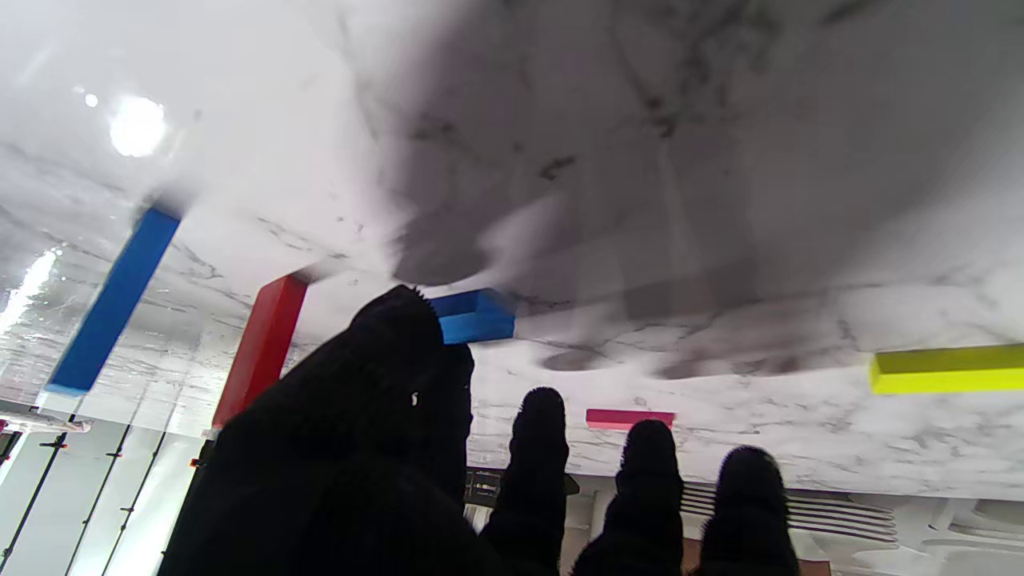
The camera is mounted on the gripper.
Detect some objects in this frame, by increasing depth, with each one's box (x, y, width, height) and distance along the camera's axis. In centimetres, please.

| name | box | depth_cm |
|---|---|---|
| yellow block | [870, 345, 154, 49] | 11.2 |
| red block | [213, 276, 94, 154] | 11.6 |
| red block | [586, 409, 89, 21] | 23.0 |

